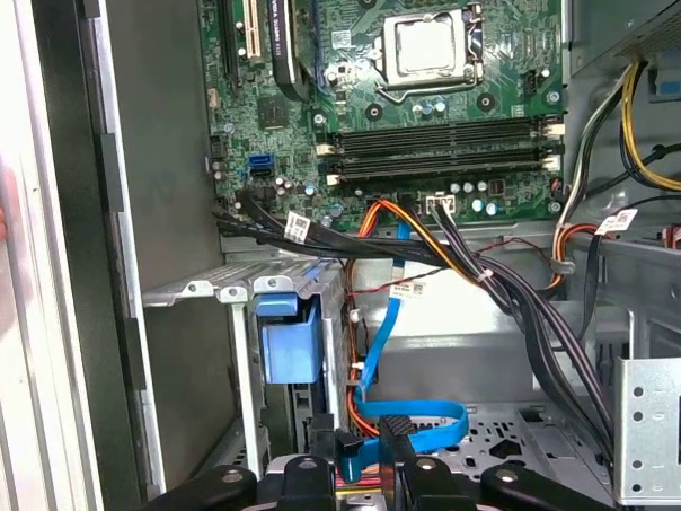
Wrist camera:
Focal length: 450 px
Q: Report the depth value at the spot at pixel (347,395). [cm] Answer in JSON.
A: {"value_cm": 26.1}
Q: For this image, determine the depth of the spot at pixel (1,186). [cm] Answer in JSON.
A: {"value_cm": 37.4}
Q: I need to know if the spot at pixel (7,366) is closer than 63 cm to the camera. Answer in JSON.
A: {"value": true}
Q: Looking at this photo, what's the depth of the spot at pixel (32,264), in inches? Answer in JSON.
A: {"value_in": 14.9}
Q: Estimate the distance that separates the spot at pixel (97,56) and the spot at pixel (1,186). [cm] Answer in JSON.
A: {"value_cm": 27.7}
